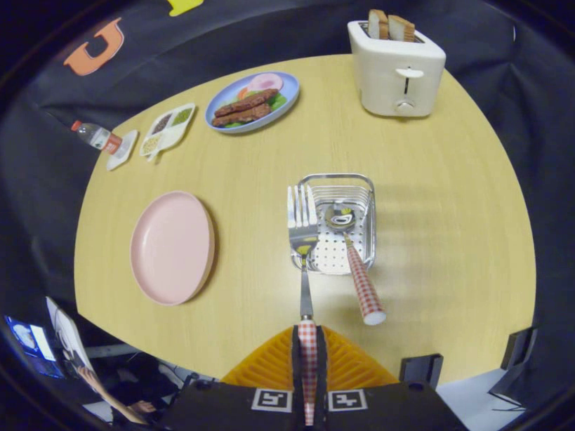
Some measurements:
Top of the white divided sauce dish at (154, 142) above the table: 1.0 inches
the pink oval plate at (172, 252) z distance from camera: 13.2 inches
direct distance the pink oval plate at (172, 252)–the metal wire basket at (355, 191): 12.6 inches
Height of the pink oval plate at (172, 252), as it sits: 0.8 inches
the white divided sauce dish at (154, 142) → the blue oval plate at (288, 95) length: 13.5 inches
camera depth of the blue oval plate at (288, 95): 14.6 inches
